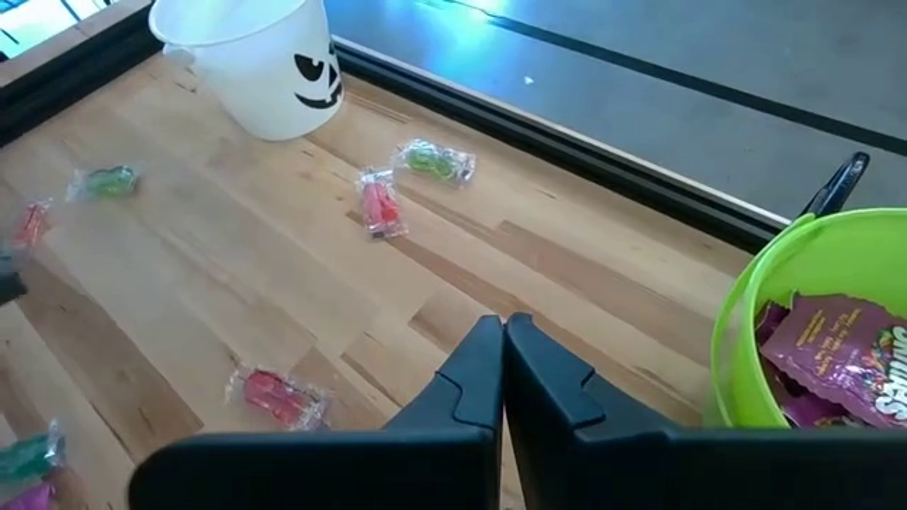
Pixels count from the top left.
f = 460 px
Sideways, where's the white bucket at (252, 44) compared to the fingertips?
Relative to the jaws, the side-to-side position of the white bucket at (252, 44) is 175 mm left.
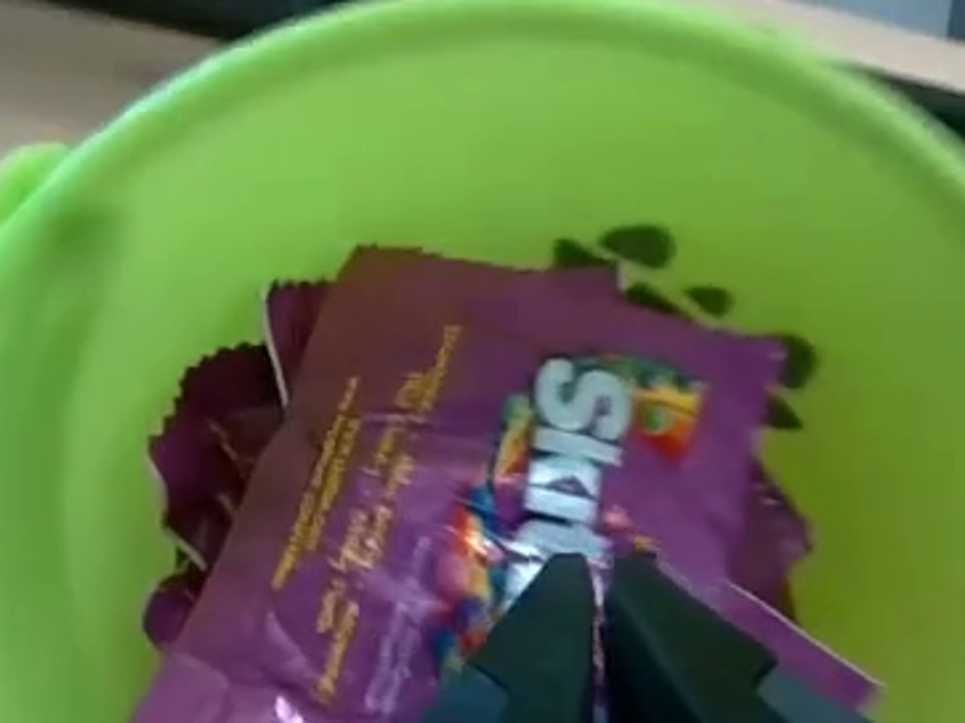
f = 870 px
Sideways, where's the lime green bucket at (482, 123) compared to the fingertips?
Relative to the jaws, the side-to-side position of the lime green bucket at (482, 123) is 16 mm left.
